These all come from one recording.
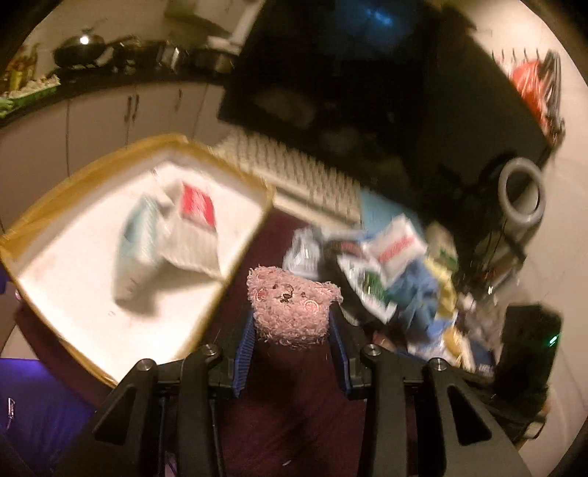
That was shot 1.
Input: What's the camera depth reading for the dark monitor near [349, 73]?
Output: Looks like 0.312 metres.
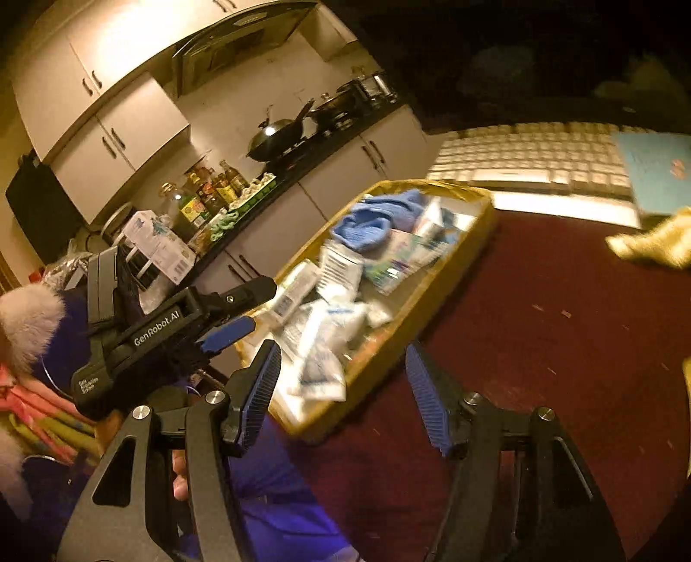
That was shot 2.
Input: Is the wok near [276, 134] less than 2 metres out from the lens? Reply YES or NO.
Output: YES
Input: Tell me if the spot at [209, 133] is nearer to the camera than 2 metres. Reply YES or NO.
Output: YES
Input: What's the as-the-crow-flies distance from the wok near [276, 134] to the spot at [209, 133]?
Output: Straight line: 0.448 metres.
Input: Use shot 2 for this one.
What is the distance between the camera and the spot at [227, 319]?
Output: The camera is 0.154 metres from the spot at [227, 319].
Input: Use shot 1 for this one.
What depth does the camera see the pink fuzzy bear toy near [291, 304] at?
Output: The pink fuzzy bear toy near [291, 304] sits about 0.113 metres away.
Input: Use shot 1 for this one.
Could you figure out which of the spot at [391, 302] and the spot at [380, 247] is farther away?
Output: Farther: the spot at [380, 247]
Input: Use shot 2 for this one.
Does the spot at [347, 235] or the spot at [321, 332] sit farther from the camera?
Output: Probably the spot at [347, 235].
